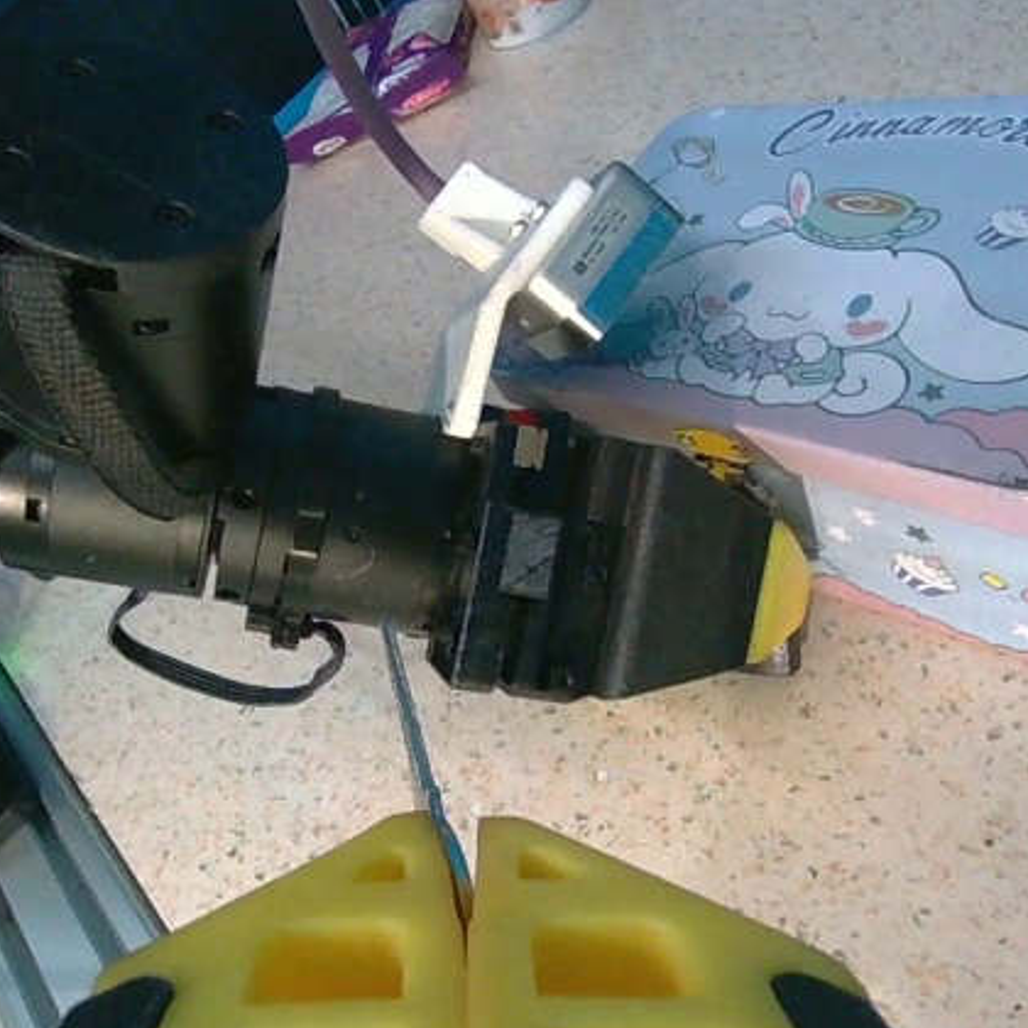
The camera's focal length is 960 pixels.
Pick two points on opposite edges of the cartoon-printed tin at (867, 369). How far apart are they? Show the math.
True size ~ 14.8 cm
Edges: (867, 106), (867, 603)
Size in pixels = 603 - 106 = 497 px
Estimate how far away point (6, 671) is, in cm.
46.2
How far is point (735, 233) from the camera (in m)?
0.281
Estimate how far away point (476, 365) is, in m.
0.223
